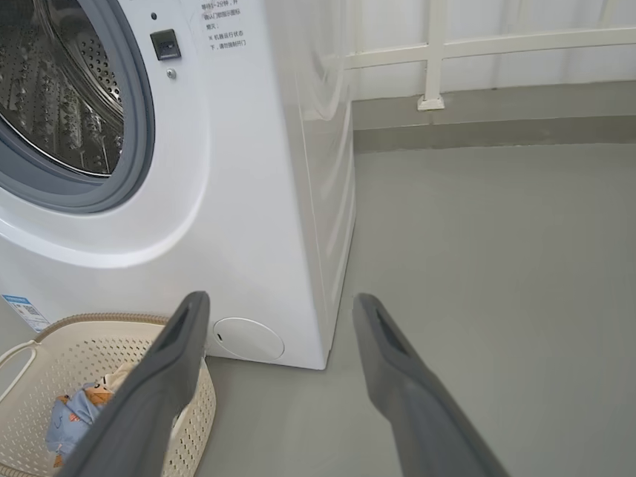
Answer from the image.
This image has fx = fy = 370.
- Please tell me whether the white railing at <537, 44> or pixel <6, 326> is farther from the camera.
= white railing at <537, 44>
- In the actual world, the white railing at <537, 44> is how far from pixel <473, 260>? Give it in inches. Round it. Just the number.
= 26
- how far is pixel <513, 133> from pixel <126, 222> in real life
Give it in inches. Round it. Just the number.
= 37
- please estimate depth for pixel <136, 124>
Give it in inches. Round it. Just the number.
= 13
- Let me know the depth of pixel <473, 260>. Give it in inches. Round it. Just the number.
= 28
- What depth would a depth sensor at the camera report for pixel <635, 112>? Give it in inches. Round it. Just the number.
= 36
